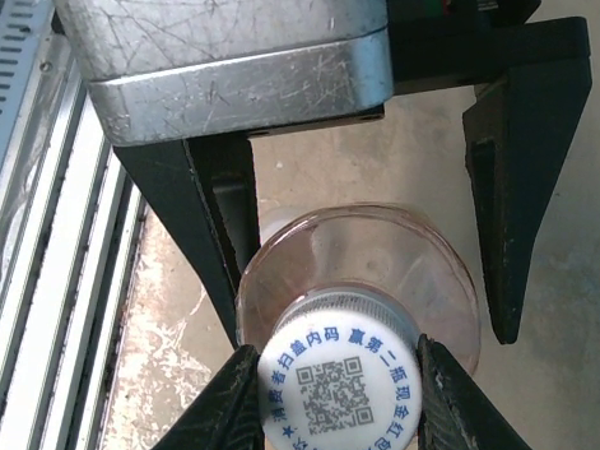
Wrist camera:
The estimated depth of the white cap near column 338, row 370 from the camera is 3.4 in.
